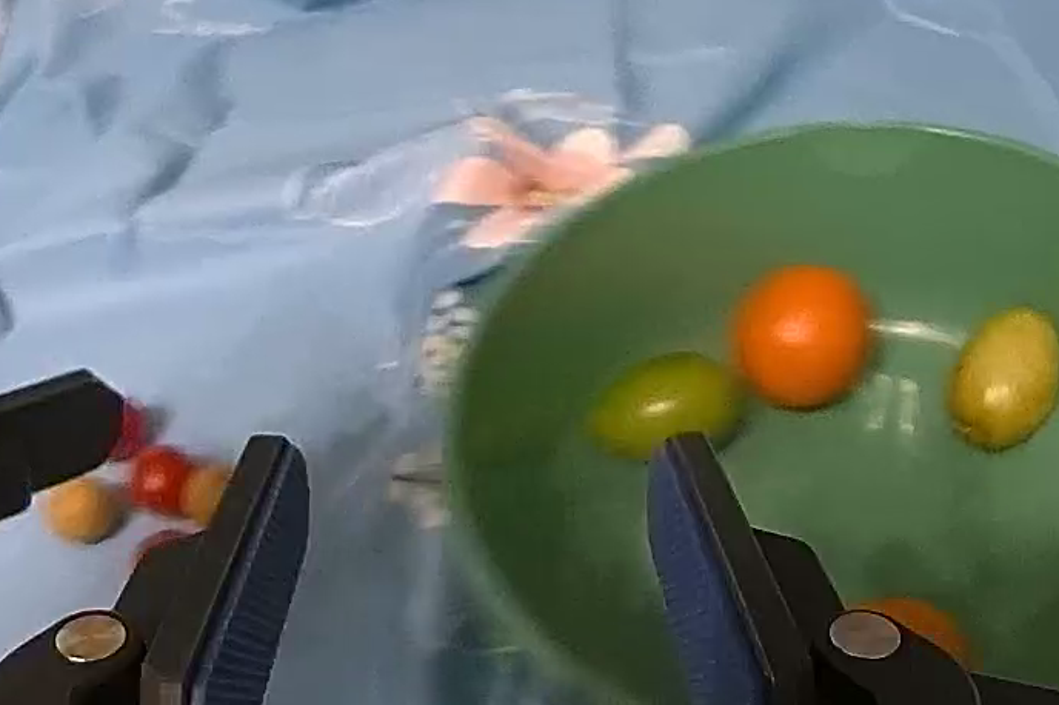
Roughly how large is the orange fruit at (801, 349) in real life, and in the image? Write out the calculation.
True size ~ 4.4 cm
Opposite edges: (801, 265), (801, 408)
Apparent size = 408 - 265 = 143 px
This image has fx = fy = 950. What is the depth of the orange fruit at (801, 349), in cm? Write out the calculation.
Distance from the camera = focal length * true size / apparent size = 950 * 4.4 / 143 = 29.2 cm
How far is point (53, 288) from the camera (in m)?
0.448
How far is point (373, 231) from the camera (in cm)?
41.3
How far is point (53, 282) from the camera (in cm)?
44.7
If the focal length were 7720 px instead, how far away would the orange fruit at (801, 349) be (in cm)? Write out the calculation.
Distance from the camera = focal length * true size / apparent size = 7720 * 4.4 / 143 = 237.5 cm
